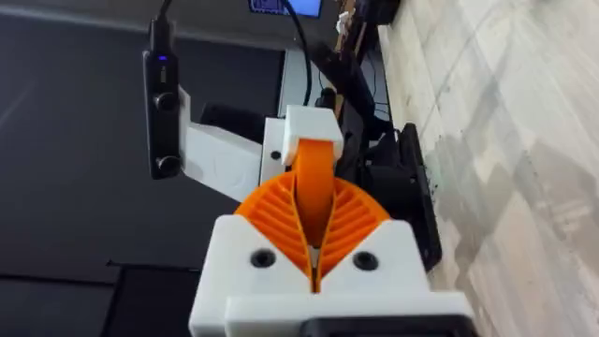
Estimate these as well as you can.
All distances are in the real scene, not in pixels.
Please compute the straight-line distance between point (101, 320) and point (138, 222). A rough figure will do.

~2ft

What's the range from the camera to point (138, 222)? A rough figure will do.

~7ft

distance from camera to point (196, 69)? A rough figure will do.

~10ft

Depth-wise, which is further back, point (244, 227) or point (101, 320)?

point (101, 320)

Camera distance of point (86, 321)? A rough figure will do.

~6ft

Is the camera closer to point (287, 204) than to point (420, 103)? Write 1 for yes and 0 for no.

1

